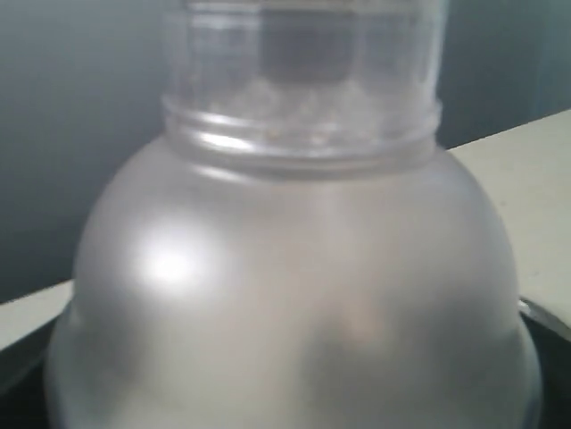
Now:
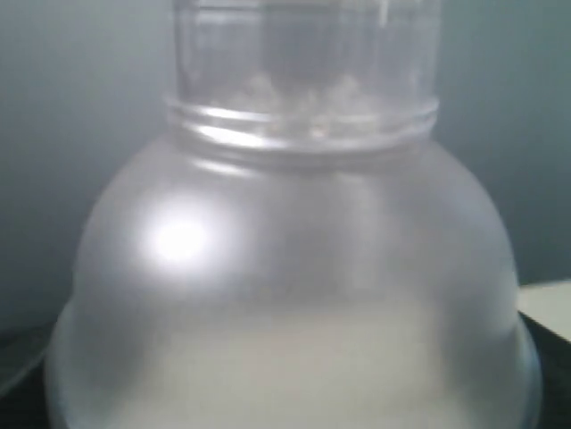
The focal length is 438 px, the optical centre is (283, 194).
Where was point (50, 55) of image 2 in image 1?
out of view
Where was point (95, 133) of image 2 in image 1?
out of view
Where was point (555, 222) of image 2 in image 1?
[493, 101]
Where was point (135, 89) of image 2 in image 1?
[19, 42]
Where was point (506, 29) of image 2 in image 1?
out of view
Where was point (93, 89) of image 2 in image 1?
out of view
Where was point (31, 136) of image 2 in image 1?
out of view
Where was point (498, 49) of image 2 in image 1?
out of view
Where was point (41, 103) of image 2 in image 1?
out of view
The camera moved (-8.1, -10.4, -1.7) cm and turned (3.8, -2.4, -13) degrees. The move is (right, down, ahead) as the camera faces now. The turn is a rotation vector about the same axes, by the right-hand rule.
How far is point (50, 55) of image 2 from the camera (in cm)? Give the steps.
Same point in image 1: out of view, so can't triangulate
Estimated depth ~ 74.3 cm
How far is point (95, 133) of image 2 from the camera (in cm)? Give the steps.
Same point in image 1: out of view, so can't triangulate
Estimated depth ~ 79.9 cm
